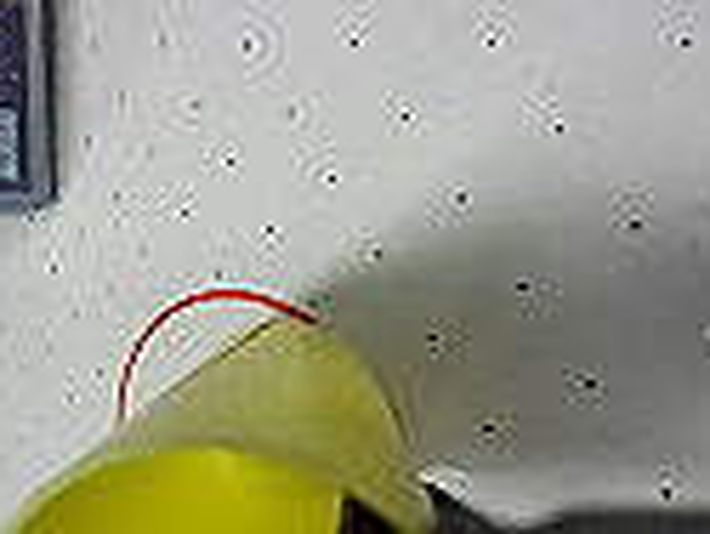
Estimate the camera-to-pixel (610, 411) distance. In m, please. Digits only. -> 0.117
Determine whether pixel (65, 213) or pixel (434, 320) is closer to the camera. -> pixel (434, 320)
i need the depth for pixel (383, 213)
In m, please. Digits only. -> 0.137
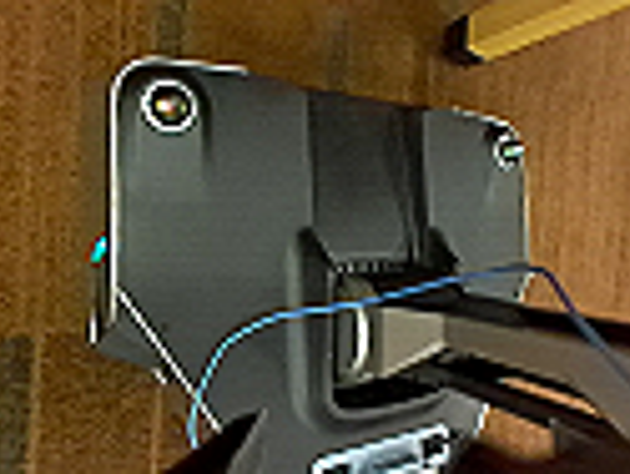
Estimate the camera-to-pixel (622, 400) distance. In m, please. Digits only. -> 0.281
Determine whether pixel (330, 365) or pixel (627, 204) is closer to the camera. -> pixel (330, 365)
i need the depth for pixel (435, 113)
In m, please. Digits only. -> 0.692
